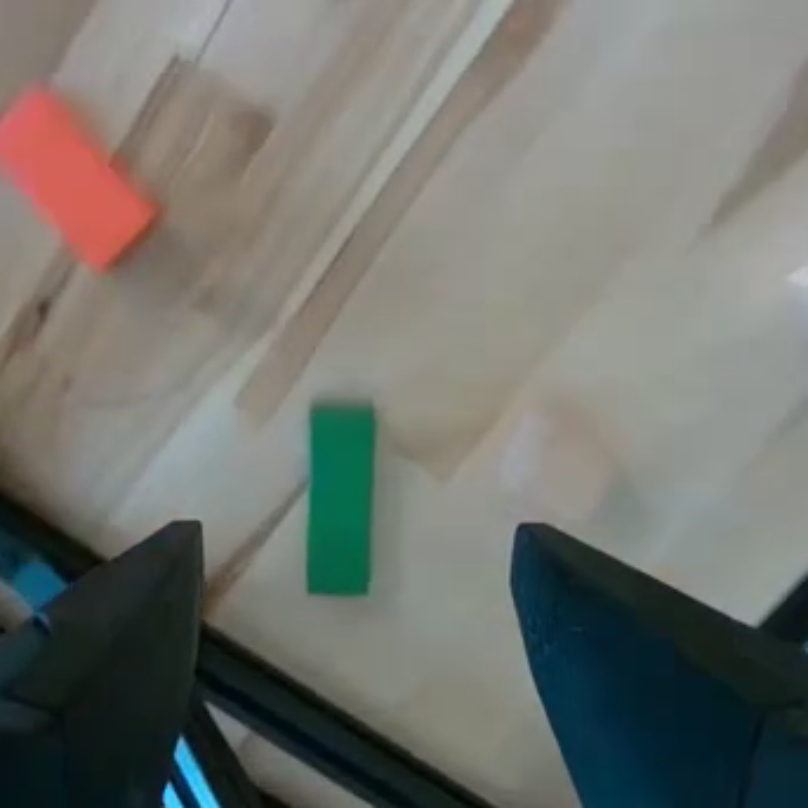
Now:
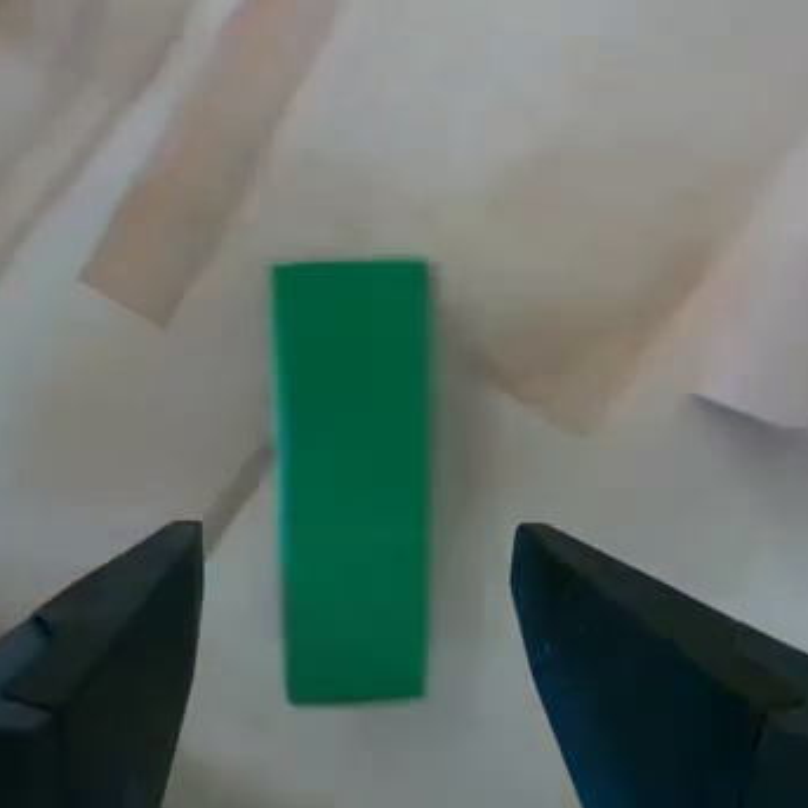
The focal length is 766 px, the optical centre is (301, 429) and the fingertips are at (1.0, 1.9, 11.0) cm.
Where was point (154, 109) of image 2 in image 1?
[266, 341]
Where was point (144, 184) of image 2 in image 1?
[260, 370]
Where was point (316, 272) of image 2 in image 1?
[328, 412]
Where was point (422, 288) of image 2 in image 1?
[370, 421]
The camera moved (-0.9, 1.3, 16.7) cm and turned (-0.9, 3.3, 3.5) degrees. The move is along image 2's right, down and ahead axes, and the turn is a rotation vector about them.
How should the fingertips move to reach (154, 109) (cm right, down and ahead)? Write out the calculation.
Match in image 1: (266, 341)
Lens distortion: small
Corrected for the turn = (266, 341) rotated by (0.9, -3.3, -3.5) degrees = (216, 332)
Disparity in y = 332 - 109 = 223 px
Pixels from centre = 332 - 429 = -97 px
Depth = (focal length * move down - pixels from centre * move ahead) / disparity = (766 * 1.3 - (-97) * 16.7) / 223 = (995.8 - (-1619.9)) / 223 = 2615.7 / 223 = 11.7 cm
Right of the camera = (x - centre x) * depth / focal length = (154 - 301) * 11.7 / 766 = -2.2 cm
Down from the camera = (y - centre y) * depth / focal length = (109 - 429) * 11.7 / 766 = -4.9 cm
From the fingertips = (right, down, depth) - fingertips = (-2.2, -4.9, 11.7) - (1.0, 1.9, 11.0) = (-3.2, -6.8, 0.7) cm
If I closed now, would that point be between the fingertips? no
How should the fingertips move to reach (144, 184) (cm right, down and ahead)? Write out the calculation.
Match in image 1: (260, 370)
Lens distortion: small
Corrected for the turn = (260, 370) rotated by (0.9, -3.3, -3.5) degrees = (212, 362)
Disparity in y = 362 - 184 = 178 px
Pixels from centre = 362 - 429 = -67 px
Depth = (focal length * move down - pixels from centre * move ahead) / disparity = (766 * 1.3 - (-67) * 16.7) / 178 = (995.8 - (-1118.9)) / 178 = 2114.7 / 178 = 11.9 cm
Right of the camera = (x - centre x) * depth / focal length = (144 - 301) * 11.9 / 766 = -2.4 cm
Down from the camera = (y - centre y) * depth / focal length = (184 - 429) * 11.9 / 766 = -3.8 cm
From the fingertips = (right, down, depth) - fingertips = (-2.4, -3.8, 11.9) - (1.0, 1.9, 11.0) = (-3.4, -5.7, 0.9) cm
If I closed now, would that point be between the fingertips? no
